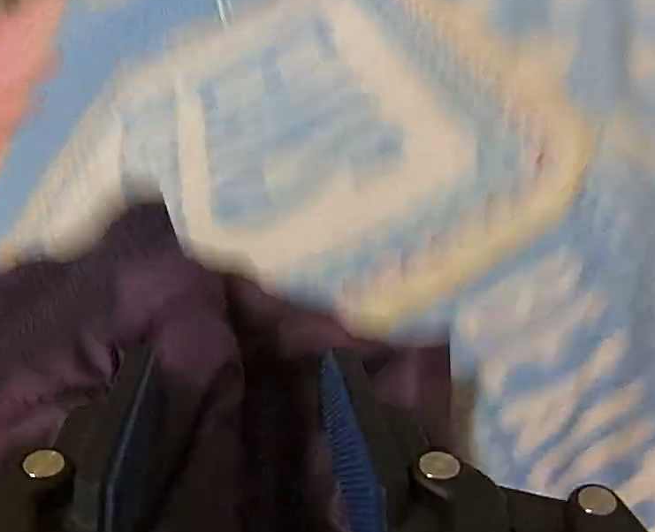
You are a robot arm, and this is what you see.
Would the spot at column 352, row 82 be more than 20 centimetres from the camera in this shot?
Yes
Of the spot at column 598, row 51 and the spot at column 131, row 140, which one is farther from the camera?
The spot at column 131, row 140
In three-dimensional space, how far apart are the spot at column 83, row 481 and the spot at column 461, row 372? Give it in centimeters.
13.3 centimetres
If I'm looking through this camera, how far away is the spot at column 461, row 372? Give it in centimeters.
17.6 centimetres
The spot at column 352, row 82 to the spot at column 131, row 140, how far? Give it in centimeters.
16.9 centimetres
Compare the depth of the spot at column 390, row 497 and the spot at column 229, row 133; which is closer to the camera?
The spot at column 390, row 497
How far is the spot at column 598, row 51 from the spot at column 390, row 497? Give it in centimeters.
24.7 centimetres
